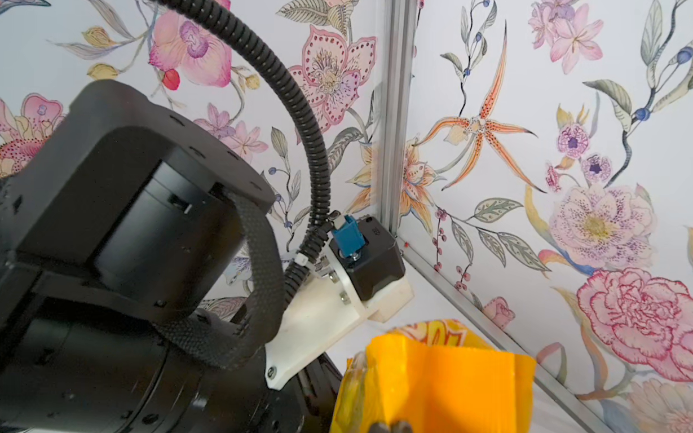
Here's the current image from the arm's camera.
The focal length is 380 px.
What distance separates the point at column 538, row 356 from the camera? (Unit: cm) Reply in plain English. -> The z-distance from the camera to the point at column 538, row 356 is 56 centimeters.
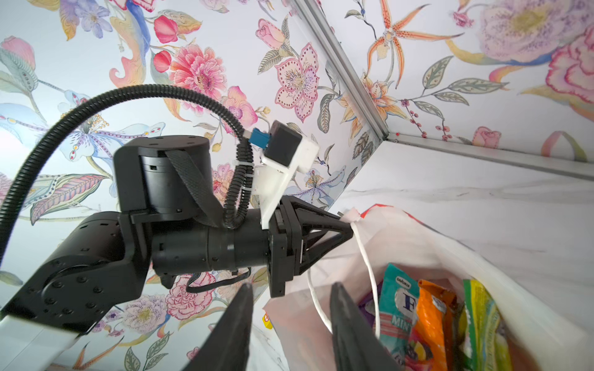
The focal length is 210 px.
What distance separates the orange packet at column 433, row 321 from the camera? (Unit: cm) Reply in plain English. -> The z-distance from the camera to the orange packet at column 433, row 321 is 22 centimeters.
